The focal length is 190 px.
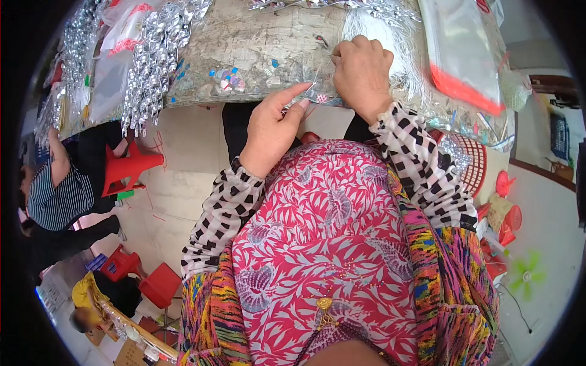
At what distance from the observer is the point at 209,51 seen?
24.9 cm

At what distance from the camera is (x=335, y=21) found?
0.233 metres

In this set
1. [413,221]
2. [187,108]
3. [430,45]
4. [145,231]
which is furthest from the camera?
[145,231]

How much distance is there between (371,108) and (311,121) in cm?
75.2

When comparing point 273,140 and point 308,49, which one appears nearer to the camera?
point 273,140

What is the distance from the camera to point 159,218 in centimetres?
120.4

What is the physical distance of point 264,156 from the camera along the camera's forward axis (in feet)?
0.730

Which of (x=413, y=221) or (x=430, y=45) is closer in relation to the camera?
(x=413, y=221)

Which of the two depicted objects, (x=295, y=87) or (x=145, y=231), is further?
(x=145, y=231)

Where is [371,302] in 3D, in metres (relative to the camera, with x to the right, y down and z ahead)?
(0.056, 0.103, 0.132)

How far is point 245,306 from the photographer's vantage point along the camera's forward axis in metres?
0.145

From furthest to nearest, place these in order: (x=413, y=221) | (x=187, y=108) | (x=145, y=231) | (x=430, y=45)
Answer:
(x=145, y=231)
(x=187, y=108)
(x=430, y=45)
(x=413, y=221)

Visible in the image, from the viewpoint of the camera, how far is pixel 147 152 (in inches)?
40.95

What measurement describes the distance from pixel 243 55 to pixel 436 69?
34.6 cm

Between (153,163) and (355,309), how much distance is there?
1542 millimetres

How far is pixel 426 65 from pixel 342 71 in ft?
0.639

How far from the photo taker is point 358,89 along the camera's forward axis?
8.33 inches

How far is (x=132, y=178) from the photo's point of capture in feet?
3.559

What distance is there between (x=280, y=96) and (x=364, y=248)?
20.3 centimetres

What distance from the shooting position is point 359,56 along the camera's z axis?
0.195 metres

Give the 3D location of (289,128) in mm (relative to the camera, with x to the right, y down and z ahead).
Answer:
(-21, -70, 227)

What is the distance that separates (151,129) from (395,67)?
5.013 ft

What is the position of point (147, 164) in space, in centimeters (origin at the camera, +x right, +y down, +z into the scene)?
(-123.8, -15.4, 106.2)
